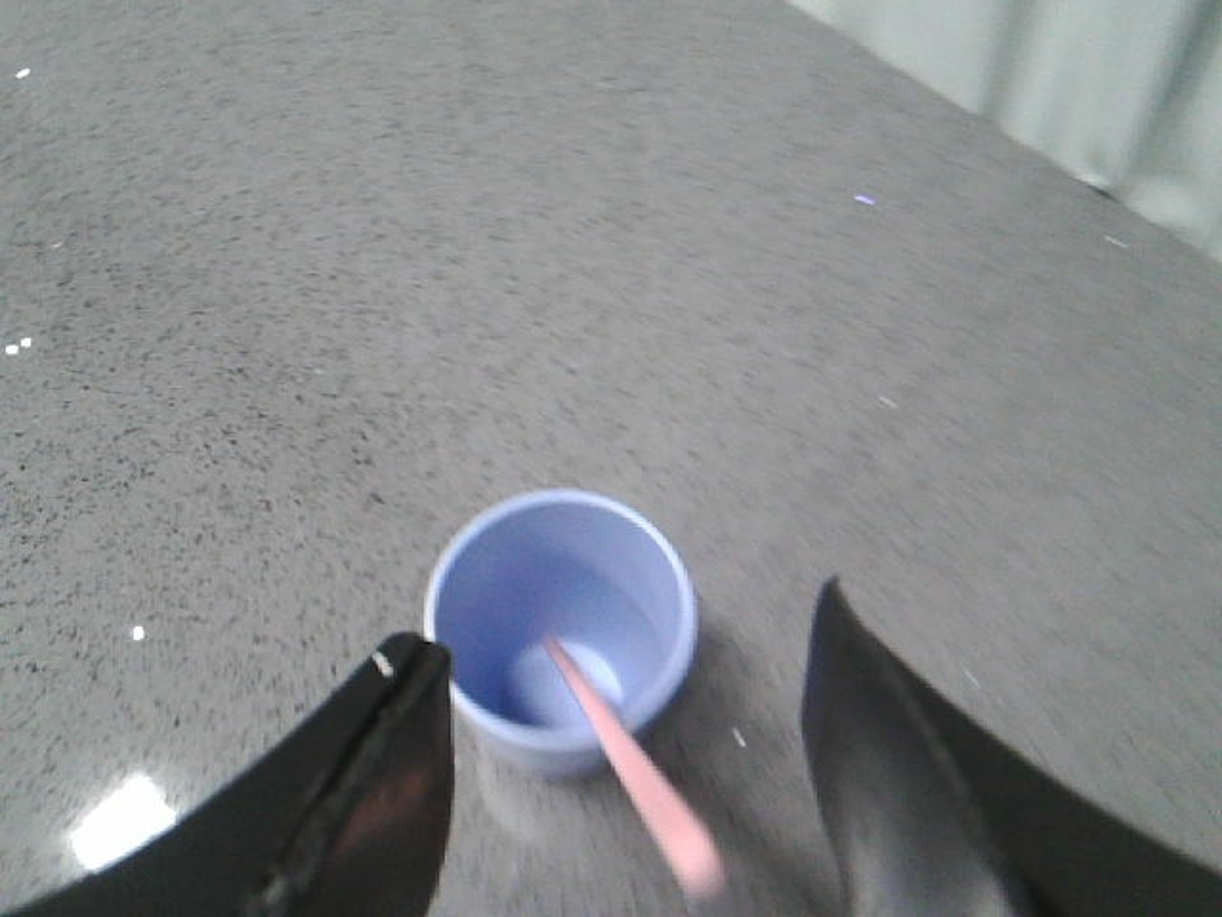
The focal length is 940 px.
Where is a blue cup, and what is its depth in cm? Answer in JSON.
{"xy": [569, 564], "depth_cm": 32.0}
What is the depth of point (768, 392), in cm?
44.5
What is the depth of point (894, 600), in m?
0.394
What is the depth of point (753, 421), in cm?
43.6
